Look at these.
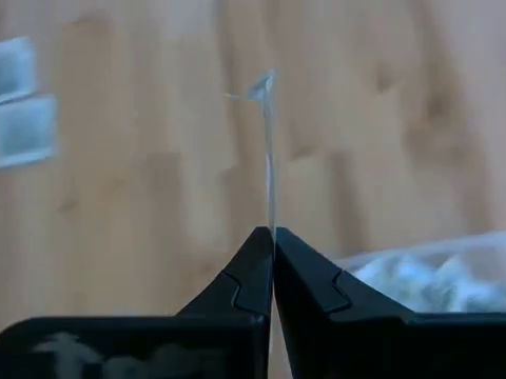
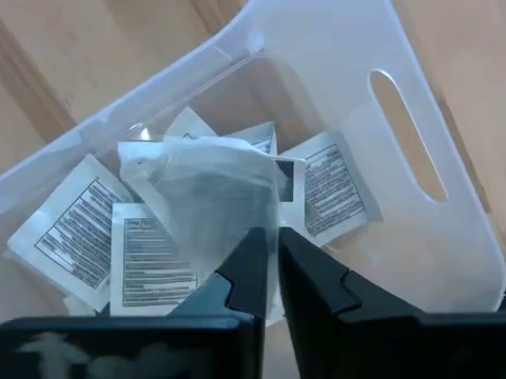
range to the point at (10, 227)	18 centimetres
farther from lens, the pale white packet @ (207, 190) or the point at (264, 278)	the pale white packet @ (207, 190)
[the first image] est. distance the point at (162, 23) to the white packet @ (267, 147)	14 centimetres
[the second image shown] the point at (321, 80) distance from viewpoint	18 centimetres
